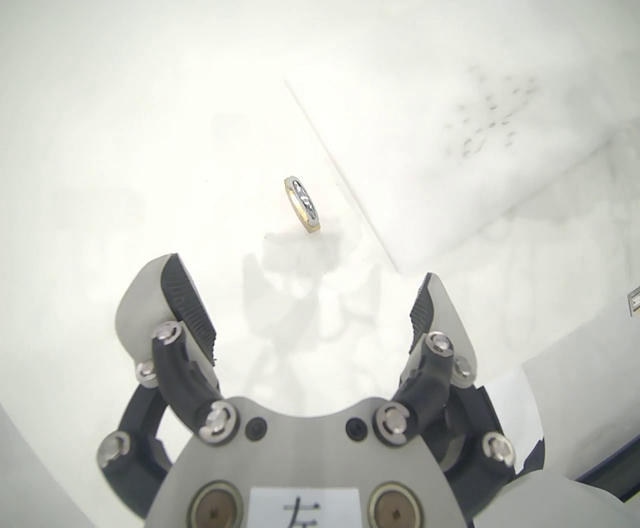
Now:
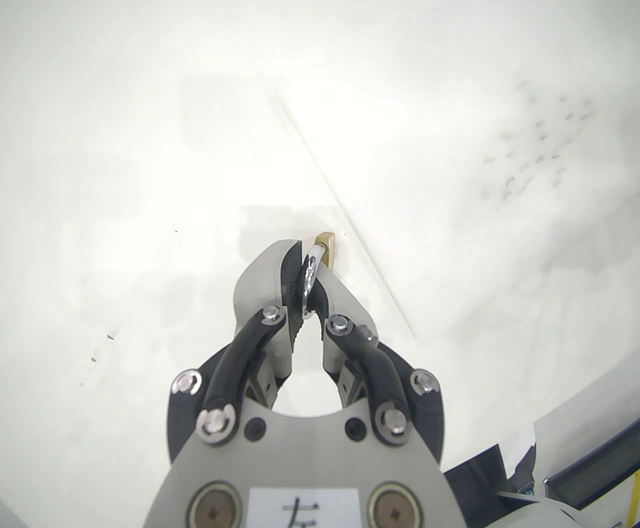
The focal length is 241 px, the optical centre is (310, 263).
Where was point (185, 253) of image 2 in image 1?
[212, 198]
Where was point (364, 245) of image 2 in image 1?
[351, 192]
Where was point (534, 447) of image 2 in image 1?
[542, 440]
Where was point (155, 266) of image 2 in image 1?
[189, 208]
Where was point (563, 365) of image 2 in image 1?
[539, 309]
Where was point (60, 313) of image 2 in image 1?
[110, 247]
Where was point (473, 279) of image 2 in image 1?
[443, 222]
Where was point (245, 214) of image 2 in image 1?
[259, 167]
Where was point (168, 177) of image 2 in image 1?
[202, 139]
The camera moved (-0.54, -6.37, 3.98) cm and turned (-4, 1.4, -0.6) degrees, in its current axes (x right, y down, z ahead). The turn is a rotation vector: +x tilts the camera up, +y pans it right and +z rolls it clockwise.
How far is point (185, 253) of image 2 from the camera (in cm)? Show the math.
Match in image 1: (212, 198)
Lens distortion: small
With the camera's turn undone = (212, 198) rotated by (4, -1.4, 0.6) degrees = (204, 178)
Shift in y = 178 - 253 = -75 px
Pixels from centre = 178 - 263 = -85 px
Depth = (focal length * move down - pixels from centre * move ahead) / shift = (241 * (-6.37) - (-85) * 3.98) / (-75) = (-1535.17 - (-338.3)) / (-75) = -1196.87 / (-75) = 16.0 cm
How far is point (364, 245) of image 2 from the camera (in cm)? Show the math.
Match in image 1: (351, 192)
Lens distortion: small
With the camera's turn undone = (351, 192) rotated by (4, -1.4, 0.6) degrees = (347, 174)
Shift in y = 174 - 245 = -71 px
Pixels from centre = 174 - 263 = -89 px
Depth = (focal length * move down - pixels from centre * move ahead) / shift = (241 * (-6.37) - (-89) * 3.98) / (-71) = (-1535.17 - (-354.22)) / (-71) = -1180.95 / (-71) = 16.6 cm
